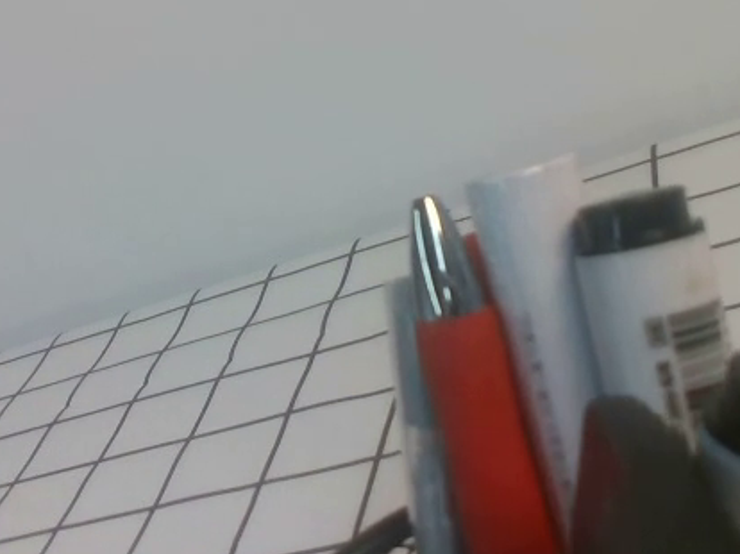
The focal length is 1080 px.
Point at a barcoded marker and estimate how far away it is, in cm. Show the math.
Position in the image: (653, 308)
Edges: (588, 335), (720, 305)
Size in pixels = sqrt((720 - 588)^2 + (335 - 305)^2) = 135 px
Actual size: about 1.5 cm
Distance from the camera = focal length * actual size / size in pixels = 1080 * 1.5 / 135 = 12.0 cm
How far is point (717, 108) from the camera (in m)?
0.490
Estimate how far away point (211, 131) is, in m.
0.567
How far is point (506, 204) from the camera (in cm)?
13.3
